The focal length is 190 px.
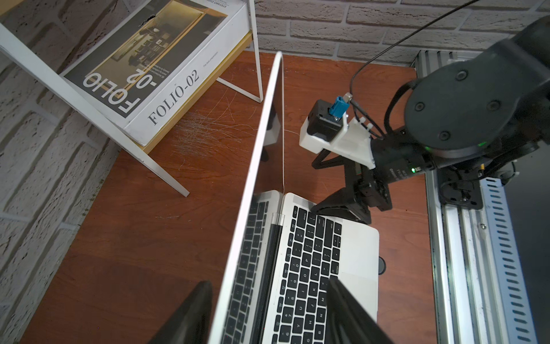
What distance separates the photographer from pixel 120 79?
279mm

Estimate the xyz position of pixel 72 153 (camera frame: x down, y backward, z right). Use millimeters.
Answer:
(-45, -394, -406)

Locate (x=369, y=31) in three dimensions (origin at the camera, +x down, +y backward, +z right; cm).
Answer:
(-36.7, -51.8, 26.4)

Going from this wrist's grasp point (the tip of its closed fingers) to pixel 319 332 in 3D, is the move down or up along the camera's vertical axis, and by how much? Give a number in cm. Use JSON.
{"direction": "down", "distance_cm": 14.6}

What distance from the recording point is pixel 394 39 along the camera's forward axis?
522mm

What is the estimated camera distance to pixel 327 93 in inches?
20.13

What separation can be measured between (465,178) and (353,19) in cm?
44.0

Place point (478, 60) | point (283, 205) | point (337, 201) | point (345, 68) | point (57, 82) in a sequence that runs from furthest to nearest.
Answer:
point (345, 68) > point (283, 205) > point (337, 201) > point (57, 82) > point (478, 60)

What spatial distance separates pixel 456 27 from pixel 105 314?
3.170 ft

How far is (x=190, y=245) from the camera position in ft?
1.286

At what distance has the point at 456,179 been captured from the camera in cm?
38.8

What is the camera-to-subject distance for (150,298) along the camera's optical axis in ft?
1.190

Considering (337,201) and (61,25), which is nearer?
(337,201)

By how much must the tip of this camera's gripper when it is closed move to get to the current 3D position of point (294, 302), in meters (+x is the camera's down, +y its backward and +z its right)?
(0.106, -0.161, 0.031)

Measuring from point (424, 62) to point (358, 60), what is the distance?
0.552 feet

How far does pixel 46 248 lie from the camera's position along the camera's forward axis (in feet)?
1.241

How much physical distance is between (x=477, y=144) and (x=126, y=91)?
1.251 feet

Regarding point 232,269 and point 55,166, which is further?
point 55,166

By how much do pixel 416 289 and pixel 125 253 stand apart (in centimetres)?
56.0

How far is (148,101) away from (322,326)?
372mm

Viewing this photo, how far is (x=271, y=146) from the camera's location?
0.362 feet

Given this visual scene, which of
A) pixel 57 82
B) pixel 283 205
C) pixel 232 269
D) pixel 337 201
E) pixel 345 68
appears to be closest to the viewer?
pixel 232 269

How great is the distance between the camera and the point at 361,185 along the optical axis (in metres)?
0.230

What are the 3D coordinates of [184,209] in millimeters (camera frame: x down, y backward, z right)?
(66, -419, -187)

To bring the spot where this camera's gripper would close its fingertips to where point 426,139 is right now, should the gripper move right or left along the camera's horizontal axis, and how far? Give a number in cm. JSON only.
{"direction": "right", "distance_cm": 12.2}

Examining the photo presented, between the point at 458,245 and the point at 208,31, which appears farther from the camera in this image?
the point at 458,245

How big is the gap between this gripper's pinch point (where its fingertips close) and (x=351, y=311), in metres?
0.038
